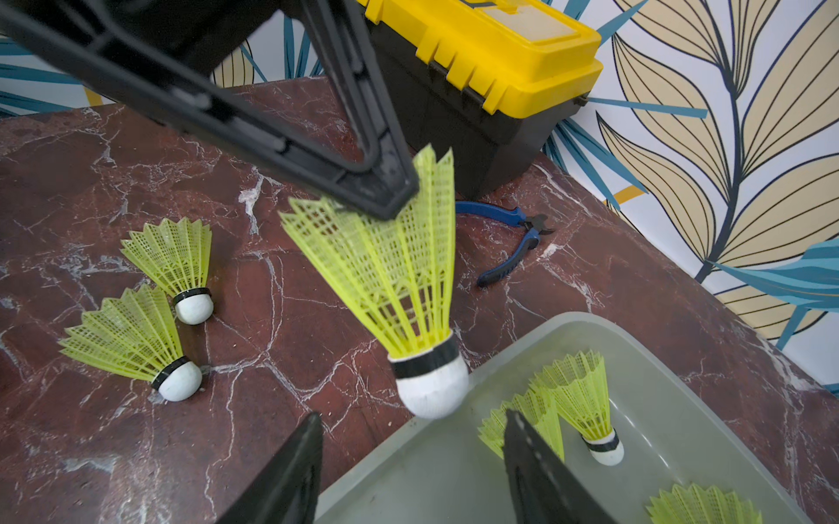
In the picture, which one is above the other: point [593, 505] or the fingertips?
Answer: the fingertips
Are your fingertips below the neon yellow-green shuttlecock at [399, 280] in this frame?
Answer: yes
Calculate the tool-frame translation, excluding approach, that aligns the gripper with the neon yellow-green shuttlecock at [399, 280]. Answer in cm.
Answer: left: 0.5, up: 4.1
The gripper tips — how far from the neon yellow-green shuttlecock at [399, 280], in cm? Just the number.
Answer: 4.4
